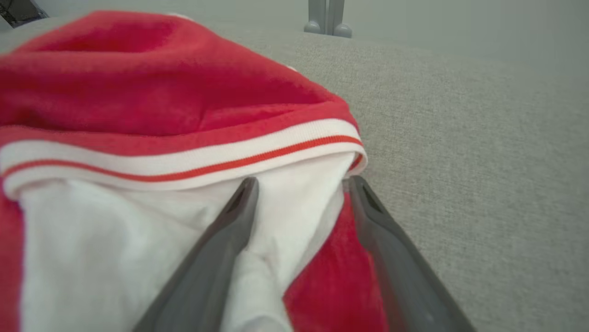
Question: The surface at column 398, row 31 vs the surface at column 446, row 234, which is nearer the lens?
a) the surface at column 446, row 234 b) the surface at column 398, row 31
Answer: a

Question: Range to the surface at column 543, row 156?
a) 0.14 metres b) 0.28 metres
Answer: a

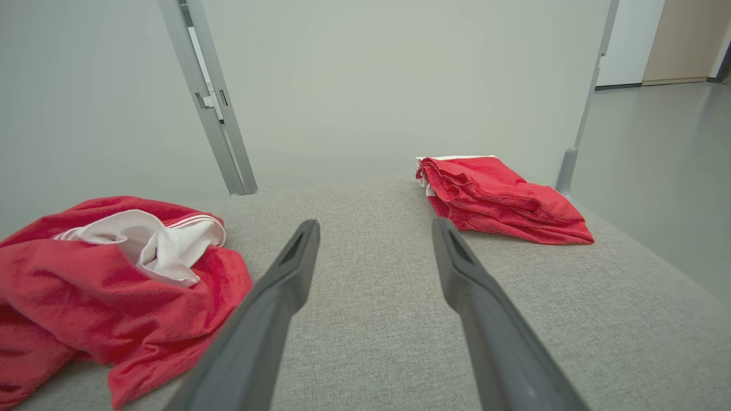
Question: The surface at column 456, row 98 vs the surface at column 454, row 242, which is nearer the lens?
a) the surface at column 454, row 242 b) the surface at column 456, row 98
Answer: a

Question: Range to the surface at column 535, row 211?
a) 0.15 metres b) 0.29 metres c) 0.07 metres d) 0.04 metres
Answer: b

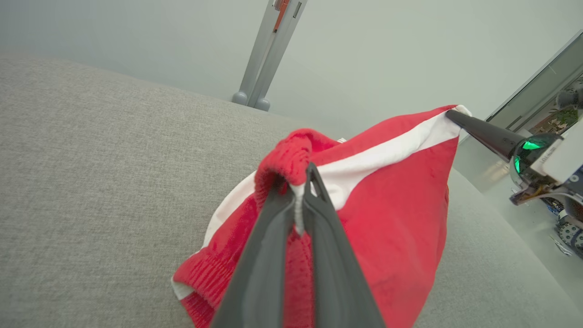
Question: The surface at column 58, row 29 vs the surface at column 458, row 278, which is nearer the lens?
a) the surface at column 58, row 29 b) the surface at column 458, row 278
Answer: b

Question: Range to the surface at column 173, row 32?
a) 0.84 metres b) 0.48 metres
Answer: b

